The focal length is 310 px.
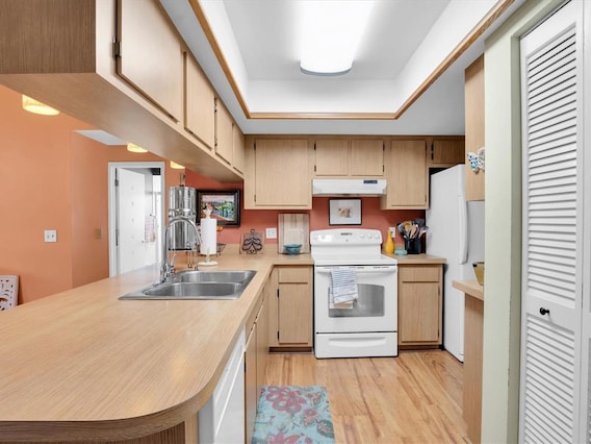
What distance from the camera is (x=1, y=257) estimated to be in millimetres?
3131

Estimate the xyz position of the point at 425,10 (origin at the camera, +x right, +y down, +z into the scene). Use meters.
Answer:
(0.72, -1.17, 1.71)

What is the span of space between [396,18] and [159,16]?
130 cm

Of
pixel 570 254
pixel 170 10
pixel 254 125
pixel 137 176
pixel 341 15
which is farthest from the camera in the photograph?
pixel 137 176

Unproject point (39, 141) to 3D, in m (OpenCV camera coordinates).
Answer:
(-2.60, -0.82, 3.17)

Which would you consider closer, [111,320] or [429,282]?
[111,320]

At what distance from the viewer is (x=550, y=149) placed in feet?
3.76

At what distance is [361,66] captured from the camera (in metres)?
2.34

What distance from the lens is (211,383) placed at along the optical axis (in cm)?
72

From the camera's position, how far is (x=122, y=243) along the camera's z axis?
409 centimetres

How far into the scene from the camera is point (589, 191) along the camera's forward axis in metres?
0.99

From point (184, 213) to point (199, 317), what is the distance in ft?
3.78

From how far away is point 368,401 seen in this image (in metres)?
2.11

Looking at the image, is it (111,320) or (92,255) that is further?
(92,255)

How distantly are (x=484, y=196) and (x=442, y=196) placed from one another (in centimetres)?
145

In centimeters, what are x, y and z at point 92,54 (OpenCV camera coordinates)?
(-55, -45, 84)

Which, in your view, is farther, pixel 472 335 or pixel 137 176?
pixel 137 176

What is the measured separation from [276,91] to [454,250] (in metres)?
2.06

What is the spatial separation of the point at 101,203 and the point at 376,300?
3.52 m

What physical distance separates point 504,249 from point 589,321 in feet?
1.37

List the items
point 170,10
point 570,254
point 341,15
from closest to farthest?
point 570,254, point 170,10, point 341,15

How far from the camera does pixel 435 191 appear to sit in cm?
308

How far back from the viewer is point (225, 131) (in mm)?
2308
